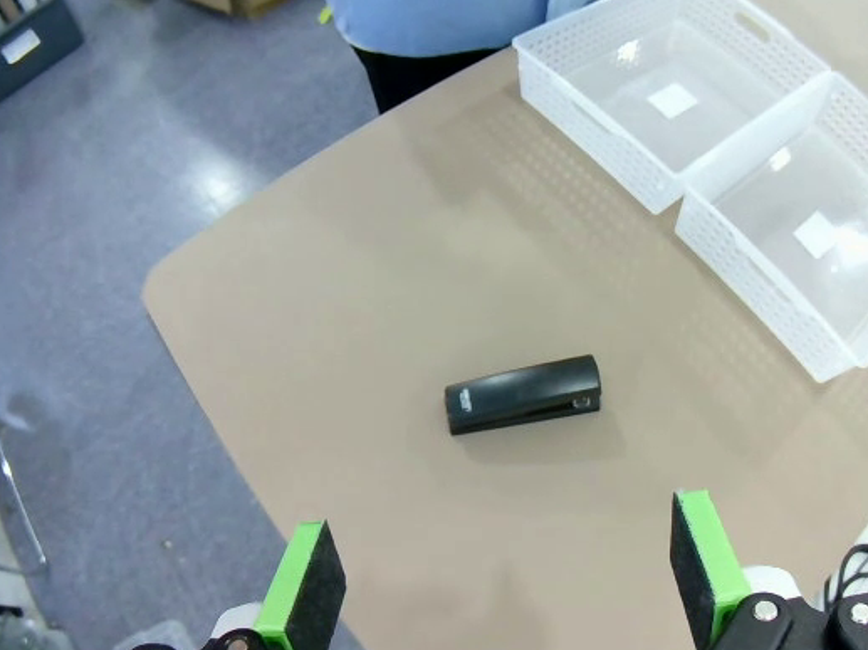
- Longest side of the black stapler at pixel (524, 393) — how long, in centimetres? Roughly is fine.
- Maybe 11 centimetres.
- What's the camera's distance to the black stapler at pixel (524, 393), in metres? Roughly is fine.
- That's 0.43 metres.
